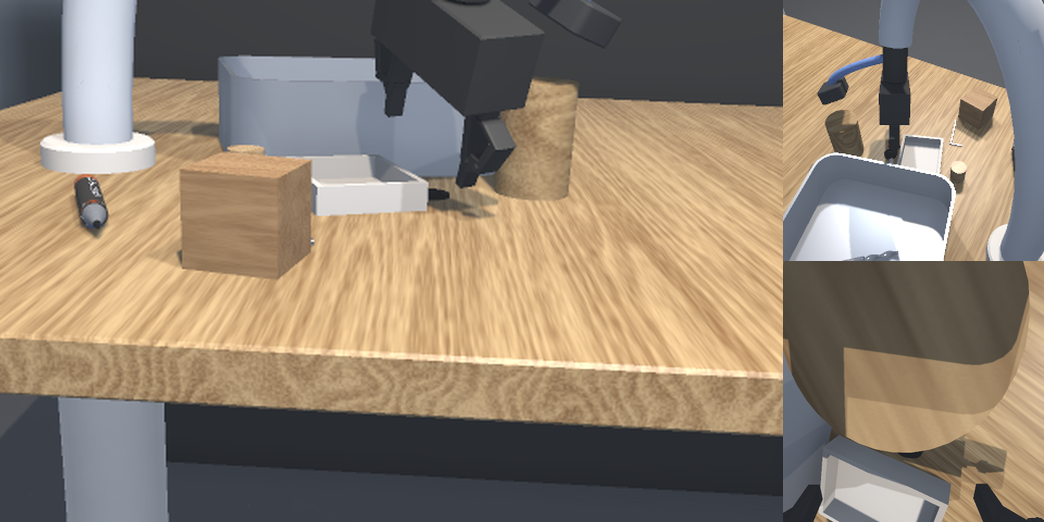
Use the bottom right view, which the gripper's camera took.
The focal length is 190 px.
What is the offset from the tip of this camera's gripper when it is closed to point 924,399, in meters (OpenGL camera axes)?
(0.012, 0.060, 0.073)

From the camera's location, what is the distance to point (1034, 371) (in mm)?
112

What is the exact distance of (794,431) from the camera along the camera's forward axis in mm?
121

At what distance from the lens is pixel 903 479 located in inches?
5.50

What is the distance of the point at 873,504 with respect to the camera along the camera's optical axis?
17.5cm

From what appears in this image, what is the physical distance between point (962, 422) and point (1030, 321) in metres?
0.094

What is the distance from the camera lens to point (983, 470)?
138 mm

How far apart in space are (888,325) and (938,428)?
0.082 feet

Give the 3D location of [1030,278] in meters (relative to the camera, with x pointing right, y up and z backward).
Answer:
(0.059, 0.058, -0.100)

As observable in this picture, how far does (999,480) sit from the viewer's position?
0.136 metres

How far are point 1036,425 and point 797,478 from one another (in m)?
0.180

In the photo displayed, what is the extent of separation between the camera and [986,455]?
134mm

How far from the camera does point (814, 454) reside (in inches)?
6.17

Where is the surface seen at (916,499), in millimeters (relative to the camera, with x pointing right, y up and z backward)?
(2, -91, -159)

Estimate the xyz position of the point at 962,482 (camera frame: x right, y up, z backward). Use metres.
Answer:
(0.036, -0.069, -0.145)

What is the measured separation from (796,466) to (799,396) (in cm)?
6.5

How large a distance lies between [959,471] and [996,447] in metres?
0.033

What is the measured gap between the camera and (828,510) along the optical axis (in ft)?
0.579

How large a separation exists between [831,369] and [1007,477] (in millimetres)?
138
